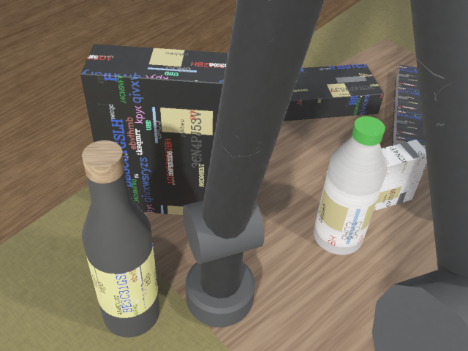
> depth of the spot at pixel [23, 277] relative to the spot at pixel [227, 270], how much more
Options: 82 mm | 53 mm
82 mm
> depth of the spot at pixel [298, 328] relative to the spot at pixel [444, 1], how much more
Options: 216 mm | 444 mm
444 mm
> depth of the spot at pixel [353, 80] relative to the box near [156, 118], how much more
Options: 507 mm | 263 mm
263 mm
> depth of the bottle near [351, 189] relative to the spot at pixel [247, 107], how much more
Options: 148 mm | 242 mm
242 mm
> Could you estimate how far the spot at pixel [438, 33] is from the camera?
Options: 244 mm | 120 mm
120 mm
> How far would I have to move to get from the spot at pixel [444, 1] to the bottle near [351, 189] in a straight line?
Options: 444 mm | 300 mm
444 mm
